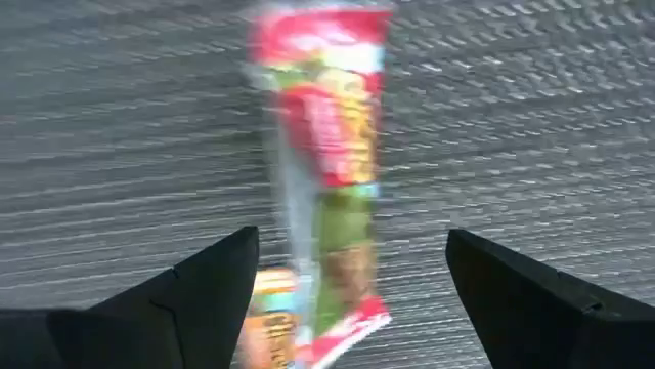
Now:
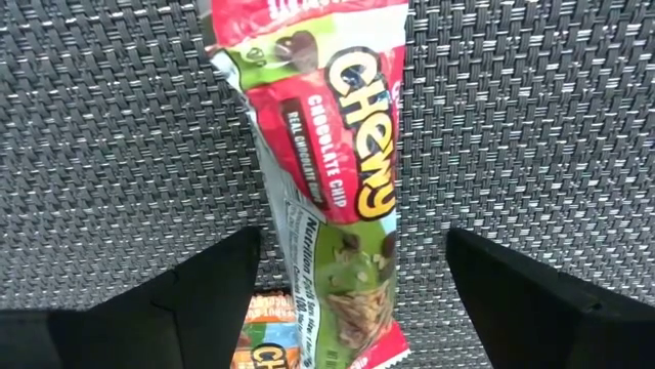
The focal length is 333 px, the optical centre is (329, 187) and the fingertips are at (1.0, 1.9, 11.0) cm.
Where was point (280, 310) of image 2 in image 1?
[289, 282]
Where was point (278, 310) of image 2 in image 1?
[287, 282]
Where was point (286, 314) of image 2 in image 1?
[293, 285]
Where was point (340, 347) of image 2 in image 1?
[336, 302]
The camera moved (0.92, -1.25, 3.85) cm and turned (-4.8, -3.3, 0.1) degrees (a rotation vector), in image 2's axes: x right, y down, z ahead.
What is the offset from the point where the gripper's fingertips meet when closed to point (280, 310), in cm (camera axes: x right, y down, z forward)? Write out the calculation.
Same point in image 1: (289, 282)
Lens distortion: small
Without the rotation = (289, 282) rotated by (4.8, 3.3, -0.1) degrees = (309, 252)
Parallax in y = 252 - 310 = -58 px
Pixels from centre = 252 - 187 = 65 px
Depth = (focal length * move down - pixels from centre * move ahead) / parallax = (333 * (-1.25) - 65 * 3.85) / (-58) = (-416.25 - 250.25) / (-58) = -666.5 / (-58) = 11.5 cm
Right of the camera = (x - centre x) * depth / focal length = (280 - 329) * 11.5 / 333 = -1.7 cm
Down from the camera = (y - centre y) * depth / focal length = (310 - 187) * 11.5 / 333 = 4.2 cm
From the fingertips = (right, down, depth) - fingertips = (-1.7, 4.2, 11.5) - (1.0, 1.9, 11.0) = (-2.7, 2.3, 0.5) cm
Between the fingers? no
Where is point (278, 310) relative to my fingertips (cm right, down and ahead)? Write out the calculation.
Same point in image 1: (287, 282)
Lens distortion: small
Without the rotation = (287, 282) rotated by (4.8, 3.3, -0.1) degrees = (307, 252)
Parallax in y = 252 - 310 = -58 px
Pixels from centre = 252 - 187 = 65 px
Depth = (focal length * move down - pixels from centre * move ahead) / parallax = (333 * (-1.25) - 65 * 3.85) / (-58) = (-416.25 - 250.25) / (-58) = -666.5 / (-58) = 11.5 cm
Right of the camera = (x - centre x) * depth / focal length = (278 - 329) * 11.5 / 333 = -1.8 cm
Down from the camera = (y - centre y) * depth / focal length = (310 - 187) * 11.5 / 333 = 4.2 cm
From the fingertips = (right, down, depth) - fingertips = (-1.8, 4.2, 11.5) - (1.0, 1.9, 11.0) = (-2.8, 2.3, 0.5) cm
Between the fingers? no
